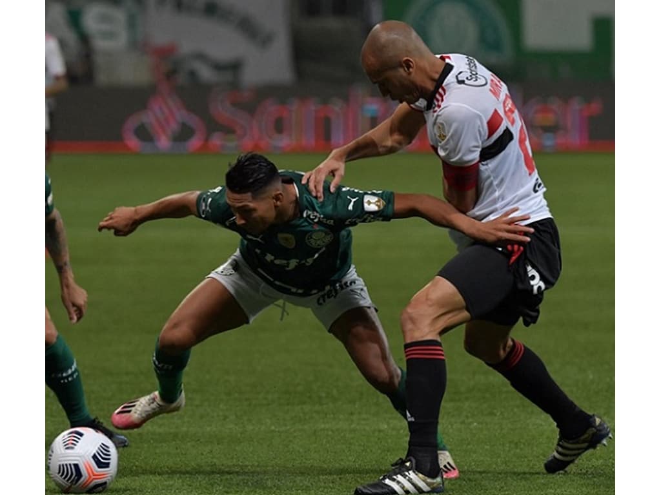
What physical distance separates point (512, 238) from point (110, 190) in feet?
100

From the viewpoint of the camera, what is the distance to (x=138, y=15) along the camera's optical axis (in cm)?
6266

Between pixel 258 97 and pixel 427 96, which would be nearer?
pixel 427 96

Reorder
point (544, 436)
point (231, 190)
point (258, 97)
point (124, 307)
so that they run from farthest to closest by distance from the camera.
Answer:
1. point (258, 97)
2. point (124, 307)
3. point (544, 436)
4. point (231, 190)

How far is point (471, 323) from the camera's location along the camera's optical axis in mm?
12898

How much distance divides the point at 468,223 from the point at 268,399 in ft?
15.6

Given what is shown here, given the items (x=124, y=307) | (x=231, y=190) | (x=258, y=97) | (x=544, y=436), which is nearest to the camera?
(x=231, y=190)

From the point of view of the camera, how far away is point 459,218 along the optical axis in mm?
12055

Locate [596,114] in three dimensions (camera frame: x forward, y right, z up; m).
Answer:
(59.34, 5.47, 2.74)

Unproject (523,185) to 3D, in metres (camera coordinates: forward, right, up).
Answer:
(12.40, 0.83, 0.27)

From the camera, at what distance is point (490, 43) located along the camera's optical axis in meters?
63.4

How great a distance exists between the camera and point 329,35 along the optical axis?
210ft

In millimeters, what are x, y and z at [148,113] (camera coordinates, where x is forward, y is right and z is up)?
(58156, -3656, 2708)

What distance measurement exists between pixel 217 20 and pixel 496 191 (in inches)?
2016

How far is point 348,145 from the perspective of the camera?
13.5 meters

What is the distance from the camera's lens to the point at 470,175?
12.1 metres

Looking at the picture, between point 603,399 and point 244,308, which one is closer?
point 244,308

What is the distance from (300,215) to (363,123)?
45278 mm

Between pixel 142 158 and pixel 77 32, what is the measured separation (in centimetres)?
691

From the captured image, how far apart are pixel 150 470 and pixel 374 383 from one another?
1.17 m

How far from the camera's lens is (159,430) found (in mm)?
15047

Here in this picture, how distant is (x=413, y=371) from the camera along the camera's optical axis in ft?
38.4

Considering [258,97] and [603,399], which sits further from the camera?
[258,97]
